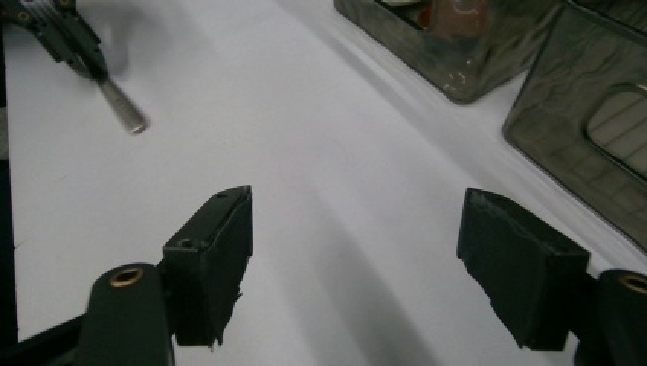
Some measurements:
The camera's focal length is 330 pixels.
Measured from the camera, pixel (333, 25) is 25.8 cm away.
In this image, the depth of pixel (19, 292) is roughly 17.2 cm.
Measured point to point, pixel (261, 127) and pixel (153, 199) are 7.7 cm apart.
